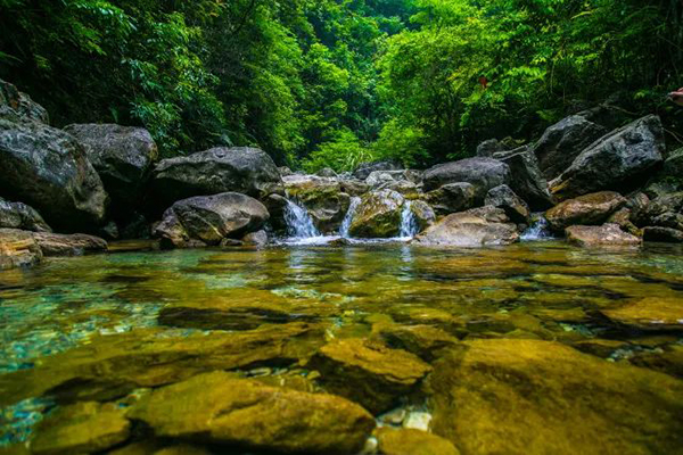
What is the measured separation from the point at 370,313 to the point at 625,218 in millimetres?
7090

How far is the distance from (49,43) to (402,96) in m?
12.4

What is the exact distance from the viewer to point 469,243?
653 cm

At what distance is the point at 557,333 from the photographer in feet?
5.77

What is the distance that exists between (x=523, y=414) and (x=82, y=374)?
1.51m

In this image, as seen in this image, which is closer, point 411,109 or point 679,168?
point 679,168

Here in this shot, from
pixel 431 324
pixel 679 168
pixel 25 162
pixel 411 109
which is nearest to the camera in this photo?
pixel 431 324

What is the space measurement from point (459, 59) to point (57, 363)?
48.6 ft

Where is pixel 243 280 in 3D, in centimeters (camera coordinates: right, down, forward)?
(-90, 48, 329)

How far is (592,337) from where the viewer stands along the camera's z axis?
5.57ft

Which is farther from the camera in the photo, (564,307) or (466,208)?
(466,208)

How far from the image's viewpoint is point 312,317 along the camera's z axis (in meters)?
2.06

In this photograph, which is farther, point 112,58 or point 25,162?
point 112,58

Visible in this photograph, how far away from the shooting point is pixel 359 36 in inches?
1258

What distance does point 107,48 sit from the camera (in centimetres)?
730

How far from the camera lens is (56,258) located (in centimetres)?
468

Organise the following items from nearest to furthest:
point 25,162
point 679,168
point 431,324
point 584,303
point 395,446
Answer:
point 395,446 < point 431,324 < point 584,303 < point 25,162 < point 679,168

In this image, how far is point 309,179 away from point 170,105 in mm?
4992

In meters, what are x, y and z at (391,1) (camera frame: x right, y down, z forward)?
(4.93, -22.49, 35.81)

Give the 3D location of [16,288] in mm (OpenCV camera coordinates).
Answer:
(-2561, 480, 2836)

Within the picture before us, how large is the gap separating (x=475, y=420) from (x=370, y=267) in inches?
119

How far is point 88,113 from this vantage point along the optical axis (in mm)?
8398

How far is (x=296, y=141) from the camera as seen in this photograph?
20828mm
